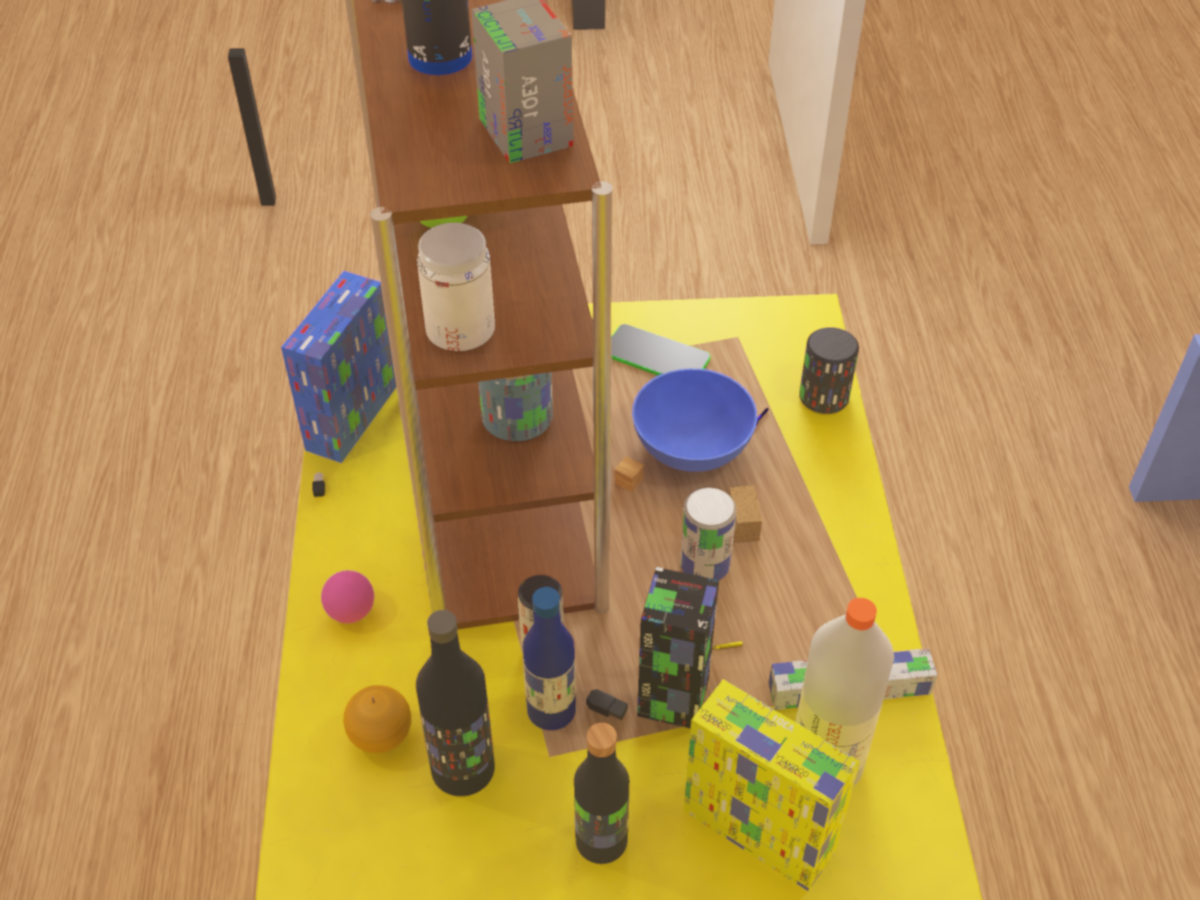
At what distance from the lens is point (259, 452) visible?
2.826 m

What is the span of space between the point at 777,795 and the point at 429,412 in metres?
0.620

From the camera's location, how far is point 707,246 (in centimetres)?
323.2

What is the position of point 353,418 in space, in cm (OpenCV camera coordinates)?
(-34.3, -4.4, 200.1)

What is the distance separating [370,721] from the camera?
5.446 ft

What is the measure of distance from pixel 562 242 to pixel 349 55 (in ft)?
7.638

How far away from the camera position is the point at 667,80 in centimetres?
365.6

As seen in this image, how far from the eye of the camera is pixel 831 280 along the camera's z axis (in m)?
3.157

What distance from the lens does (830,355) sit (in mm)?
1995

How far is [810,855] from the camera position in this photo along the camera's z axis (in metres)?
1.537

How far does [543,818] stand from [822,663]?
1.271ft

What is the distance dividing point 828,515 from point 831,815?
1.815 ft

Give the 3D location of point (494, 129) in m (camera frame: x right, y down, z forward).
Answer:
(-0.101, -0.306, 1.373)

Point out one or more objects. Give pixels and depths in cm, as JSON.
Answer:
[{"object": "box", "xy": [676, 646], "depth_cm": 160.8}]

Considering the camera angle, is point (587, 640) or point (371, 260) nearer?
point (587, 640)

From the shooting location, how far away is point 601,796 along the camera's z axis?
1.507 metres

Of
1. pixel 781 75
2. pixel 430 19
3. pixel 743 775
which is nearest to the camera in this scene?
pixel 430 19

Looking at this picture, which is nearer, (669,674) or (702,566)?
(669,674)
